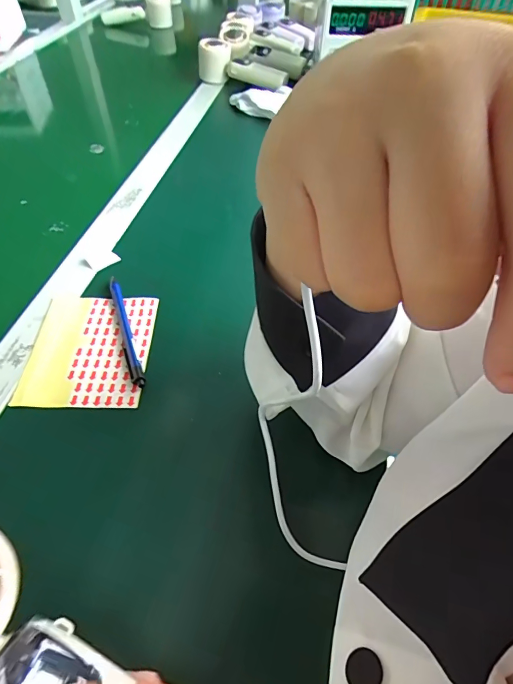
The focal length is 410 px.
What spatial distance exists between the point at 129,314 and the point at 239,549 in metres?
0.226

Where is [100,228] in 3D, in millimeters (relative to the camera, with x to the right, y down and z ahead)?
(-177, -129, 460)

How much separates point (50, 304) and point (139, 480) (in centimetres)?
19.5

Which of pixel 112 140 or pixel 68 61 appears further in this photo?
pixel 112 140

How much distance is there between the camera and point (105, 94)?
1.128 metres

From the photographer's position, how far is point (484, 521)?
0.170 meters

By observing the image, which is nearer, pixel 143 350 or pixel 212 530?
pixel 212 530

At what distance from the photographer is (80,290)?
40.4cm

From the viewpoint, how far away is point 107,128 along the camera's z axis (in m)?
1.176

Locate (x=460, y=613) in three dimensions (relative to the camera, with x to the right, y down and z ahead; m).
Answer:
(0.083, 0.111, 0.165)

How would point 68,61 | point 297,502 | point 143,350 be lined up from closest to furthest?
point 297,502, point 143,350, point 68,61

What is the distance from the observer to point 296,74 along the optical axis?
0.789 metres

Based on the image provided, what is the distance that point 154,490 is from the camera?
0.312m

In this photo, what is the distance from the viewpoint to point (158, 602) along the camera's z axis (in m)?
0.281

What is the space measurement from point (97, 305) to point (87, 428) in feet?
0.417

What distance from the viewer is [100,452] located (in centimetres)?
31.5

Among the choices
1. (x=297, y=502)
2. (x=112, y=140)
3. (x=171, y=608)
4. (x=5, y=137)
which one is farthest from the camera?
(x=112, y=140)

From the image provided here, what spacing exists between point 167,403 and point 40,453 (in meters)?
0.101

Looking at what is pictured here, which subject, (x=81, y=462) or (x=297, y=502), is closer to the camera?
(x=297, y=502)

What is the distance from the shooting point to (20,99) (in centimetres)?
86.9

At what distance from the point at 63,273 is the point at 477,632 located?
0.421m

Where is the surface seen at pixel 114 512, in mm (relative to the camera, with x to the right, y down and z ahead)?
(-106, 127, 302)

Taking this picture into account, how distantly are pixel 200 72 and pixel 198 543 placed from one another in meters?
0.794
